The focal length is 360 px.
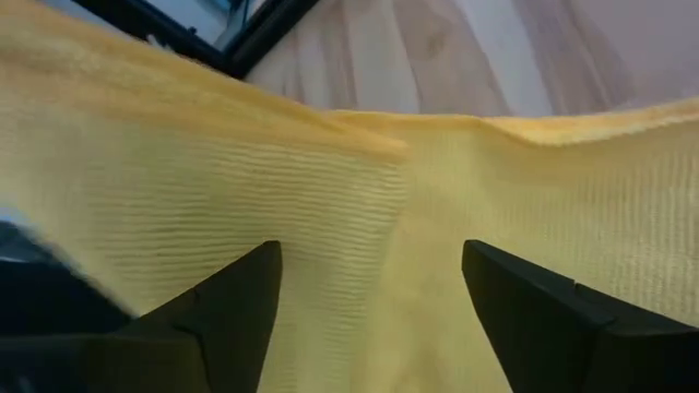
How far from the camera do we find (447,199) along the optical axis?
0.553 ft

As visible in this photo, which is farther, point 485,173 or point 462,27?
point 462,27

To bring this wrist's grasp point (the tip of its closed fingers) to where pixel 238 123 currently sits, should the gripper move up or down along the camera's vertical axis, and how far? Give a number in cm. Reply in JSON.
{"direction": "up", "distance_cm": 4.0}

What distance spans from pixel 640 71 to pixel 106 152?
7.12 inches

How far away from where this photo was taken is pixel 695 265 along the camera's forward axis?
10.3 centimetres

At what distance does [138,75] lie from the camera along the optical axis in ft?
0.30

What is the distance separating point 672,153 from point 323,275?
0.12m

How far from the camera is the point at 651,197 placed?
11.6 centimetres

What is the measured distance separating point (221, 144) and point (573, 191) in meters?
0.13

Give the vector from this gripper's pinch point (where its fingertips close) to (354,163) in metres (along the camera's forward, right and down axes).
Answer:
(0.017, -0.008, -0.030)

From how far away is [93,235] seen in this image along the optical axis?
3.61 inches

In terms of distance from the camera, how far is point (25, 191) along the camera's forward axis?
8.4 centimetres

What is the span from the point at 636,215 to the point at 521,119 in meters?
0.06

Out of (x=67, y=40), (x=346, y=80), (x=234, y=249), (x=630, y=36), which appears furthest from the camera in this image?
(x=346, y=80)

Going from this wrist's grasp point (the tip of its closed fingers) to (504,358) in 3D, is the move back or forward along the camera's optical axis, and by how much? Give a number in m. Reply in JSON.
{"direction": "back", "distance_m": 0.024}

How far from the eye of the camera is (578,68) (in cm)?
15.0

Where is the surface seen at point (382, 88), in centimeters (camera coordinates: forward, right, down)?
(24.0, 2.4, -7.2)

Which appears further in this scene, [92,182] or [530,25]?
[530,25]

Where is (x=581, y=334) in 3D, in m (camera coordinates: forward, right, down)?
(0.062, 0.042, 0.025)

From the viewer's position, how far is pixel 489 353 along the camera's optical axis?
0.13 meters

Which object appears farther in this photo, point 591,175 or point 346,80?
point 346,80

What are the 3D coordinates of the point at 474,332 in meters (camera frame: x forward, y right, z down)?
(0.138, 0.050, 0.053)

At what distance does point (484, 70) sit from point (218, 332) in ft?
0.58

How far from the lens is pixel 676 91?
0.12 meters

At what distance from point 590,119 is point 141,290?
0.546 ft

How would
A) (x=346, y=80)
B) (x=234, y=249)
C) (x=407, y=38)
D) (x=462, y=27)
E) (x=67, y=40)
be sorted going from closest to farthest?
1. (x=67, y=40)
2. (x=234, y=249)
3. (x=462, y=27)
4. (x=407, y=38)
5. (x=346, y=80)

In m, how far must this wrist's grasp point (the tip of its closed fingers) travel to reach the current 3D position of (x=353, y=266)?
0.03
